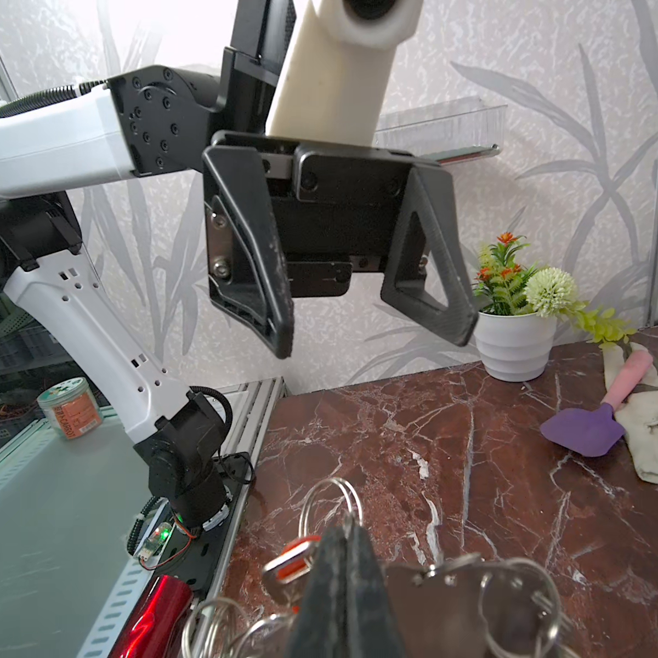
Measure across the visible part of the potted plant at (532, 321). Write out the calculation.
Physical size ≈ 18.4 cm
Edges: (490, 374), (570, 275)
Apparent size = √((570 - 490)² + (374 - 275)²) = 127 px
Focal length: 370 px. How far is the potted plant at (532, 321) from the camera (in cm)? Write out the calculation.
Distance from the camera = focal length × physical size / apparent size = 370 × 18.4 / 127 = 53.6 cm
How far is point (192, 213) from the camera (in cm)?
65.6
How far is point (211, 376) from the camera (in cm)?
77.9
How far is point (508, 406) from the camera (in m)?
0.540
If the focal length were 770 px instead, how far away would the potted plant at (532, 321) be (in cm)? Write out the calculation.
Distance from the camera = focal length × physical size / apparent size = 770 × 18.4 / 127 = 111.6 cm
